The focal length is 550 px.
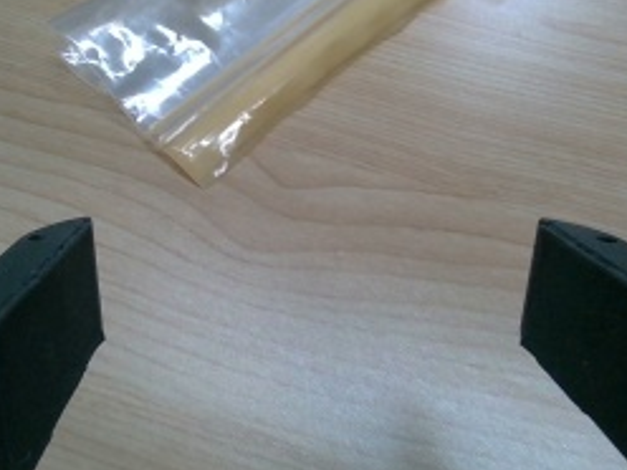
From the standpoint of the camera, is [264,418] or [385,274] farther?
[385,274]

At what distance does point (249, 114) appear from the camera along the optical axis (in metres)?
0.18

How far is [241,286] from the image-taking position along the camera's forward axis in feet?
0.50

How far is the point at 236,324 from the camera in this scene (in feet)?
0.48

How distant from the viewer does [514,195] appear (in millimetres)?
171

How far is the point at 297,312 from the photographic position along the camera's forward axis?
5.85 inches

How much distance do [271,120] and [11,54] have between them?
0.349 ft

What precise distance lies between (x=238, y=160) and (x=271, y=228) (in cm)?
2.8

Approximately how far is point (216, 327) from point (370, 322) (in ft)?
0.13

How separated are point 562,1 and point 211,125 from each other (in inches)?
5.84

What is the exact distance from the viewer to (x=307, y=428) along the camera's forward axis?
5.26 inches

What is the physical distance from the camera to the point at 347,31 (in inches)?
7.76

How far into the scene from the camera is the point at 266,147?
0.18 metres

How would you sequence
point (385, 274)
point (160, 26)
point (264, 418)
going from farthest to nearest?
point (160, 26) → point (385, 274) → point (264, 418)

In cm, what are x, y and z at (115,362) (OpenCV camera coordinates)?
(-5.1, 3.3, 13.9)

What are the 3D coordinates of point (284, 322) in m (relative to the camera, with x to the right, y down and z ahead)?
(-0.008, 0.023, 0.147)

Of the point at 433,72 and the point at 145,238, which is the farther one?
the point at 433,72

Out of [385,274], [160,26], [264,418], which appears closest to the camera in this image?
[264,418]

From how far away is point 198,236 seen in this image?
15.9 cm

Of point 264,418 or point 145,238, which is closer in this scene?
point 264,418

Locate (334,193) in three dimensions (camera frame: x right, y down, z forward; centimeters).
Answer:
(0.6, -1.3, 16.9)

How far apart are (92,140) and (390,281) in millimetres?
107

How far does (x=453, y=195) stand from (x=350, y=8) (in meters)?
0.08
